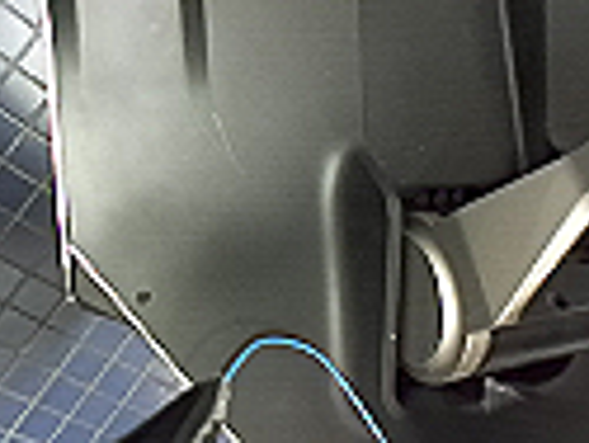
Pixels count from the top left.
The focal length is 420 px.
Where along the depth axis is the spot at column 247, row 129, counting from the camera?
[A] 16.5 centimeters
[B] 31.1 centimeters
[B] 31.1 centimeters
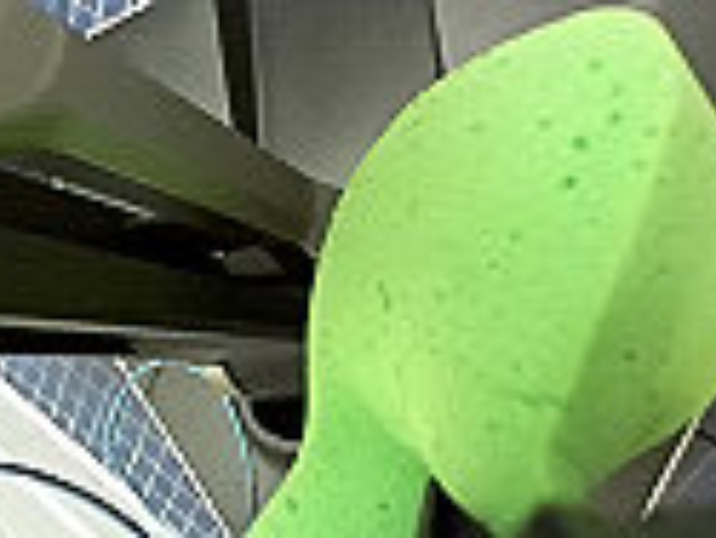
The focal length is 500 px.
Where along the depth axis is the spot at column 277, row 203, counting from the camera?
[A] 10.7 centimeters
[B] 20.8 centimeters
[B] 20.8 centimeters
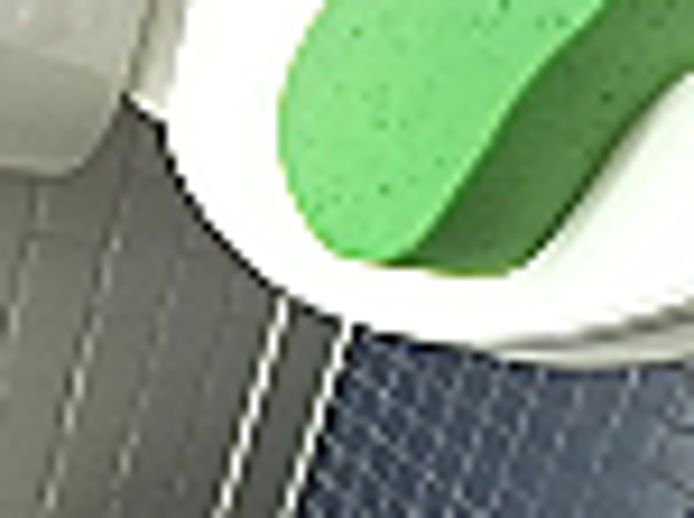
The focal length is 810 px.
Where along the depth axis is the sponge at column 559, row 41, counting from the camera?
[A] 24.0 centimeters
[B] 11.5 centimeters
[C] 50.1 centimeters
[D] 5.5 centimeters
[A] 24.0 centimeters
